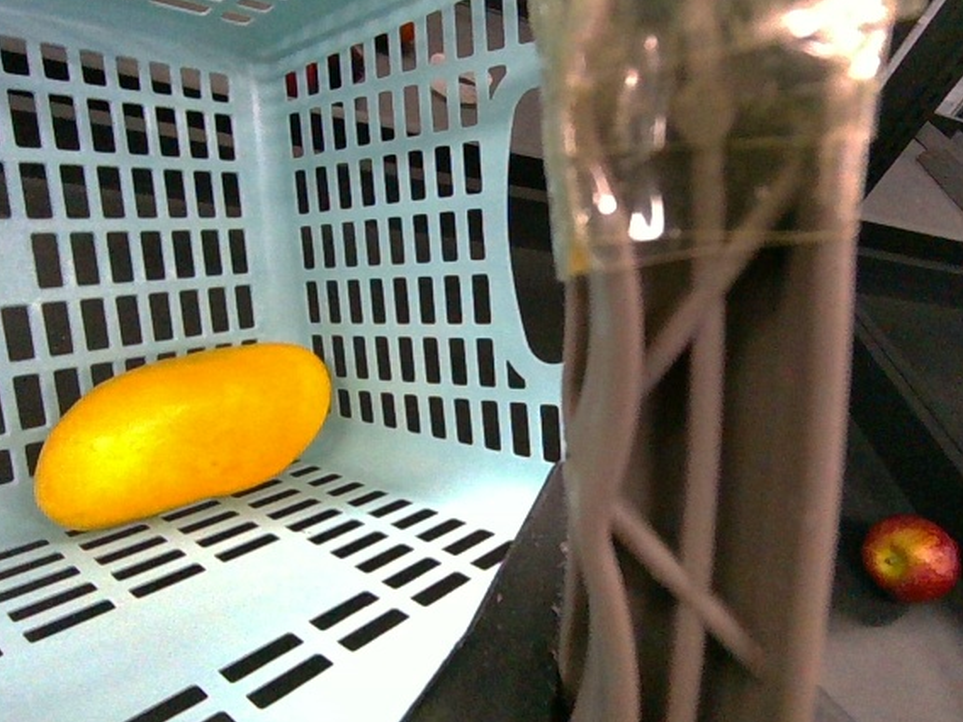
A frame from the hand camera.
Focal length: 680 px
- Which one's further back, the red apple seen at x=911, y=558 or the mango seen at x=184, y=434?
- the red apple
